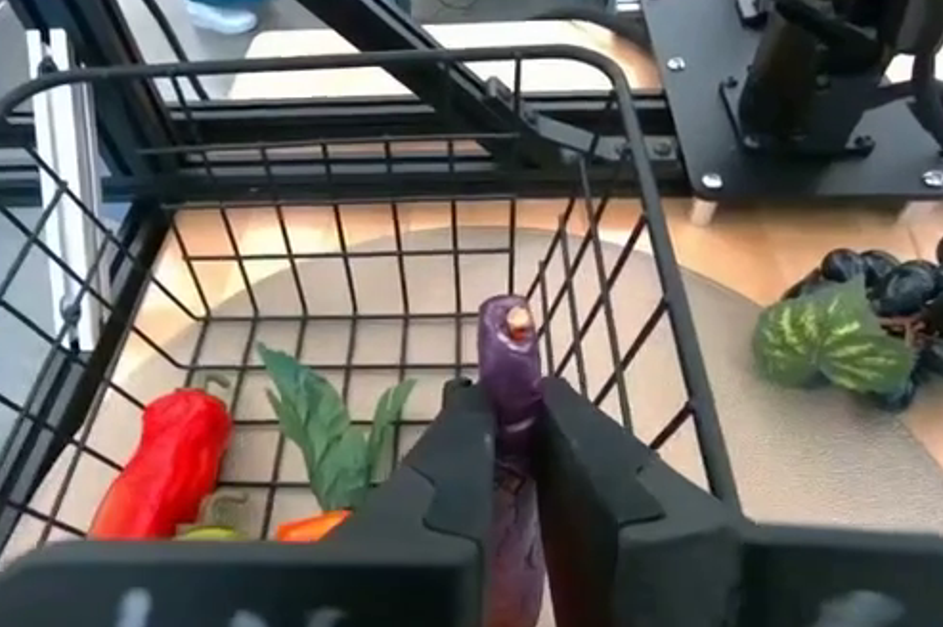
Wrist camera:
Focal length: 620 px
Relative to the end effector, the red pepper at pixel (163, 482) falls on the left.
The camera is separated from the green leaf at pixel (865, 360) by 23.3 cm.
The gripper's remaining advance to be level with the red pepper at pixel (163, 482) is 9.7 cm.
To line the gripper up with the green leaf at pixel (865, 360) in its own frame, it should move 15.4 cm to the right and 4.1 cm down.
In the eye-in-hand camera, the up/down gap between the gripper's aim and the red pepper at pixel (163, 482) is 8.1 cm down.
